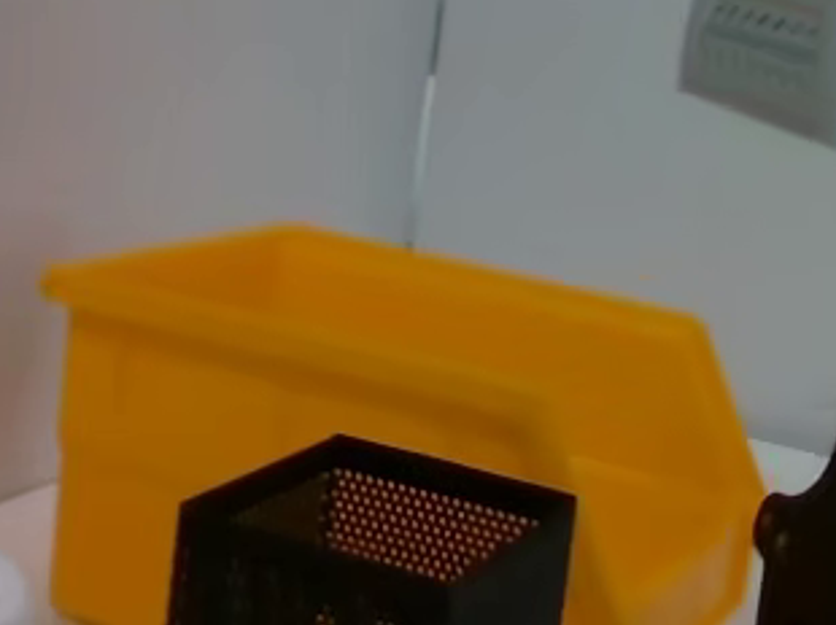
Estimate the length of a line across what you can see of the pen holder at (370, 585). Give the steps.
Actual size ≈ 9.4 cm
Opposite edges: (171, 573), (567, 573)
Size in pixels = 567 − 171 = 396 px
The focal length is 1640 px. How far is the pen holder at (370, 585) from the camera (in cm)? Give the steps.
Depth = focal length × actual size / size in pixels = 1640 × 9.4 / 396 = 38.9 cm
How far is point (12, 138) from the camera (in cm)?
62.8
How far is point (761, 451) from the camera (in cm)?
87.8
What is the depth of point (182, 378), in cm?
51.6
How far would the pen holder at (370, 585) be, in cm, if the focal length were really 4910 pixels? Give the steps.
Depth = focal length × actual size / size in pixels = 4910 × 9.4 / 396 = 116.6 cm
